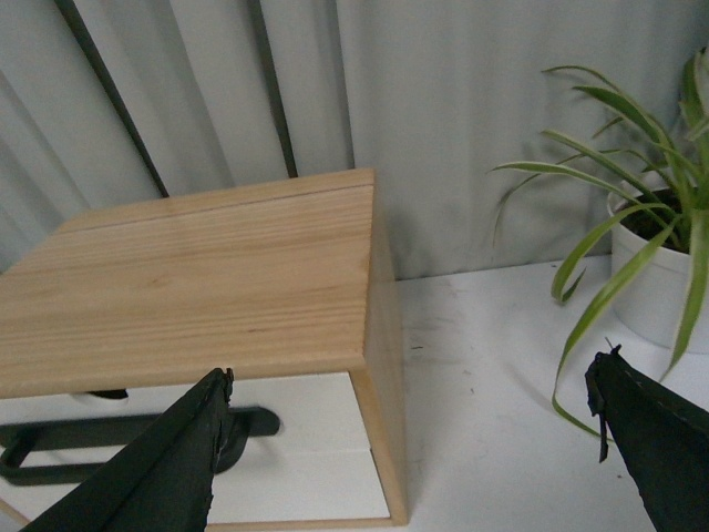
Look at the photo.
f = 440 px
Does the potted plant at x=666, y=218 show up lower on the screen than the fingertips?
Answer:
No.
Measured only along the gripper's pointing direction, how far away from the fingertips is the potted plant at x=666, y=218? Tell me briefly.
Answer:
Around 0.319 m to go.
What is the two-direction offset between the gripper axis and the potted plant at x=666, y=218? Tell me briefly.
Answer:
Move the gripper 0.294 m right and 0.099 m down.
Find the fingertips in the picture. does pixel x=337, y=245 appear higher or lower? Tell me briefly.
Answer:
Pixel x=337, y=245 is higher in the picture.
